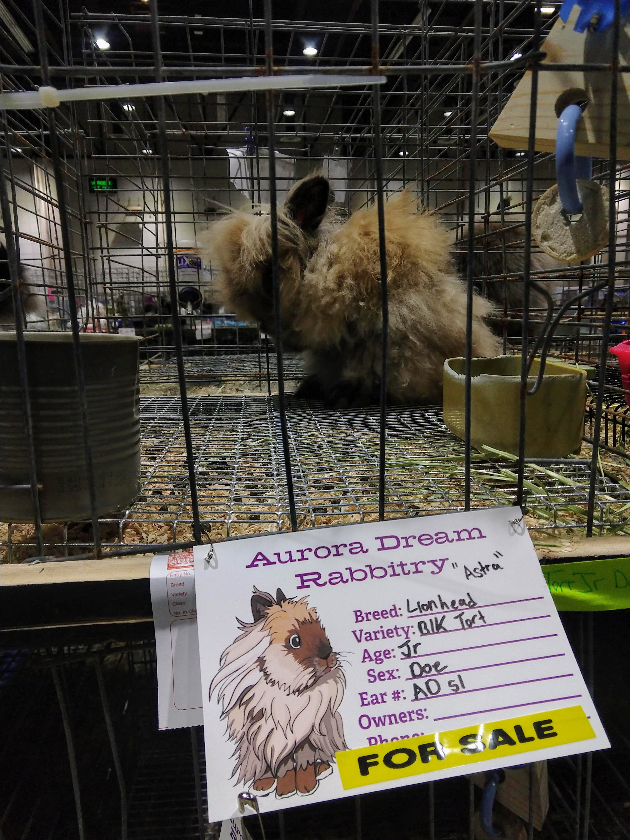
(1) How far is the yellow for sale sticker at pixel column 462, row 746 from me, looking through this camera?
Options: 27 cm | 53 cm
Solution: 27 cm
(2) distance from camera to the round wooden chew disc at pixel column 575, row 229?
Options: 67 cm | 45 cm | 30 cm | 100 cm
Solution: 30 cm
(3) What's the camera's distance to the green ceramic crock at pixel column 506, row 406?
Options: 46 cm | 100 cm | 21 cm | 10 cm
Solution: 46 cm
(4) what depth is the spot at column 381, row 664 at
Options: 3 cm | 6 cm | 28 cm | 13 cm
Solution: 28 cm
